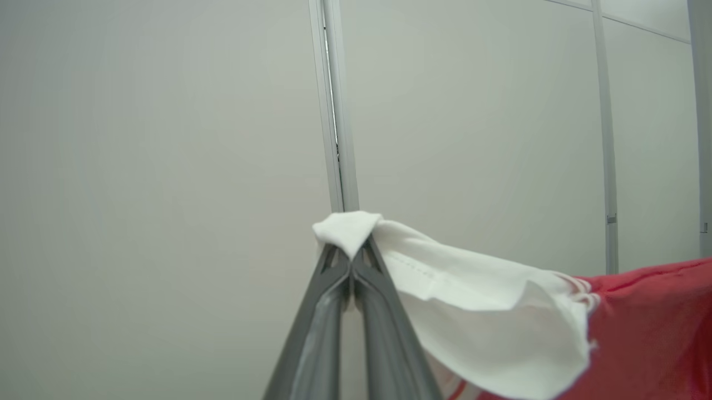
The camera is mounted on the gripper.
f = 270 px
How far away from the viewer does the spot at (534, 105) sit (m)? Round it. Number only. 0.86
Tell me how far it is between the spot at (291, 111) and the spot at (471, 28). Report lengths in m. Round it. Number only. 0.59
What is the distance between the camera and the spot at (415, 40) (m)? Round it. Number only. 0.72
Depth estimate for the spot at (508, 223), please. Report lengths in m. Round it. Number only. 0.85
How far is the spot at (291, 111) from me, looking through this camera (m)? Round it. Number only. 0.63
